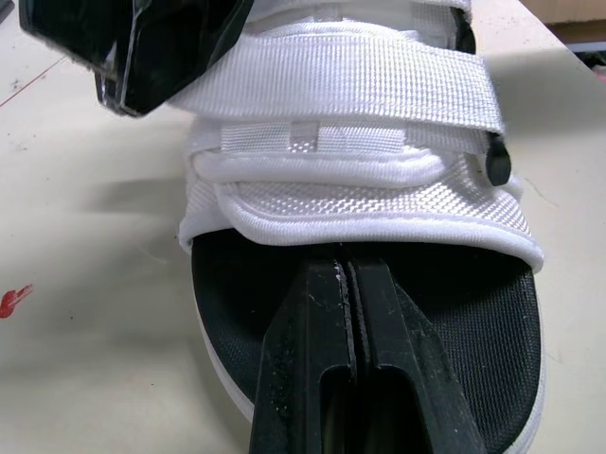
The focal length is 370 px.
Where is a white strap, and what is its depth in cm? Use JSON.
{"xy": [323, 70], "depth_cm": 9.1}
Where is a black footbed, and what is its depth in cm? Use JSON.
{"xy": [474, 292], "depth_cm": 10.2}
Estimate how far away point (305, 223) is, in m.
0.085
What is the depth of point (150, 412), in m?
0.100
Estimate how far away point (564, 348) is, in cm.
10.0
